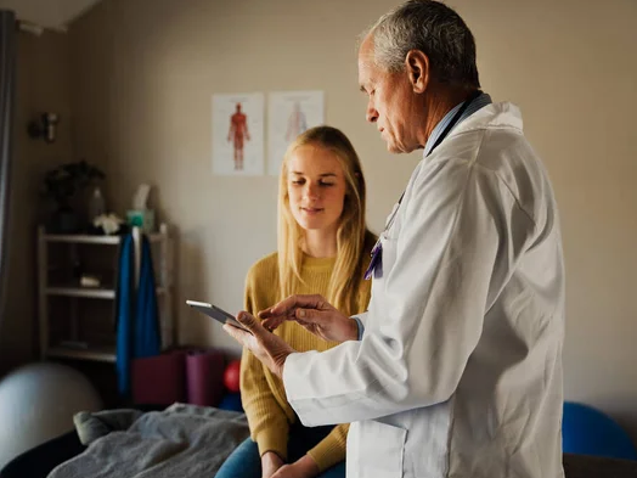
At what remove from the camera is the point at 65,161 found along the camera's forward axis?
357 centimetres

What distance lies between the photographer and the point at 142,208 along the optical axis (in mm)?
3372

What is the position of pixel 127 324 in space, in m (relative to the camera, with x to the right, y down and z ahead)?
(-0.89, 0.39, 3.13)

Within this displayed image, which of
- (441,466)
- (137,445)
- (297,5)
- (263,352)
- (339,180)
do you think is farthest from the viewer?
(297,5)

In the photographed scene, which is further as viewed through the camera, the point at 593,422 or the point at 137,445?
the point at 593,422

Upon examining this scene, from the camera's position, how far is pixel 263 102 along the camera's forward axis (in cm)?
322

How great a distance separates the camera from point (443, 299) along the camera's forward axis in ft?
2.80

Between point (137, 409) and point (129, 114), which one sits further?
point (129, 114)

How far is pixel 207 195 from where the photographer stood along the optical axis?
3.37 metres

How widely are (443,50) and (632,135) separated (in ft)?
6.63

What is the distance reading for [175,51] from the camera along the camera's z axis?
3.39 meters

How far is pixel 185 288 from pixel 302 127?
1.02 m

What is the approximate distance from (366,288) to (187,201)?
6.30ft

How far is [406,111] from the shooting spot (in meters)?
1.02

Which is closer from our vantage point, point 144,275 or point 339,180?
point 339,180

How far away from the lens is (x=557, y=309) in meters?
0.99

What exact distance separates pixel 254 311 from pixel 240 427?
678mm

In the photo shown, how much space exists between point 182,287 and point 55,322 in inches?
27.7

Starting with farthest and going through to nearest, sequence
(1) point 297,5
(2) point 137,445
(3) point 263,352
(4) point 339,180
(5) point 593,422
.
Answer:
1. (1) point 297,5
2. (5) point 593,422
3. (2) point 137,445
4. (4) point 339,180
5. (3) point 263,352

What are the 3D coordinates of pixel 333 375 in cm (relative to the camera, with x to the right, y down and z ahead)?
(2, 19, 95)

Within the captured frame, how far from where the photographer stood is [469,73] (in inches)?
39.9

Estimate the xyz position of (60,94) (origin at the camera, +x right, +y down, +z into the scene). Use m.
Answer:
(-1.35, -0.76, 3.53)

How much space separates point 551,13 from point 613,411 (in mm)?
1654
